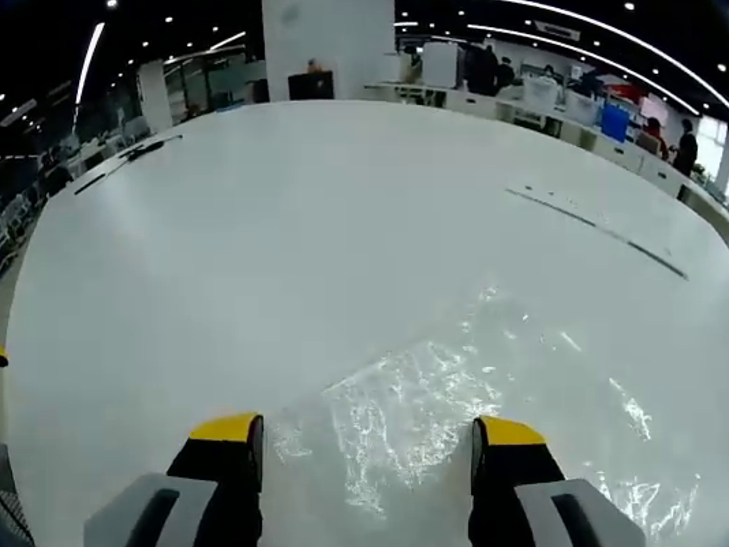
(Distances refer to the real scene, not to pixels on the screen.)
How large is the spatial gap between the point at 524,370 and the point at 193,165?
0.60 meters

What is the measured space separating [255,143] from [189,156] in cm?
17.6

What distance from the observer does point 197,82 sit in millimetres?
3628

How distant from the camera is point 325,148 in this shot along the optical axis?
1.508 feet

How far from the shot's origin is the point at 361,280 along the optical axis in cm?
20.2

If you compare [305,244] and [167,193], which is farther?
[167,193]

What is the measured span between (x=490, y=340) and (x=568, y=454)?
8.6cm

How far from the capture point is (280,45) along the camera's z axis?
1.91 metres

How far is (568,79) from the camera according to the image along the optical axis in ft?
10.85

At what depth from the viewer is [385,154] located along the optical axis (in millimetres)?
424

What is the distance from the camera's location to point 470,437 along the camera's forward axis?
0.12 metres

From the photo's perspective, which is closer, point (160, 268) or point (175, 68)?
point (160, 268)

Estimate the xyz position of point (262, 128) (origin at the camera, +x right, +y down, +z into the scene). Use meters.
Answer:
(-0.270, -0.384, 0.659)

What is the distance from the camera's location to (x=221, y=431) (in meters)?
0.08

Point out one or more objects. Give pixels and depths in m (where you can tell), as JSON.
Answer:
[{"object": "white table", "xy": [337, 188], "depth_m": 0.323}, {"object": "thin dark strip", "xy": [597, 224], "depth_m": 0.275}, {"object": "clear plastic zip bag", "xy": [474, 394]}, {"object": "white pillar", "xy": [328, 12]}]

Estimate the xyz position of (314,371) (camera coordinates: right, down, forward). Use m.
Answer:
(-0.027, 0.053, 0.147)

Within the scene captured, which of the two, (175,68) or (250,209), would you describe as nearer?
(250,209)

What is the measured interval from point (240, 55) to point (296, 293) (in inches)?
218.28
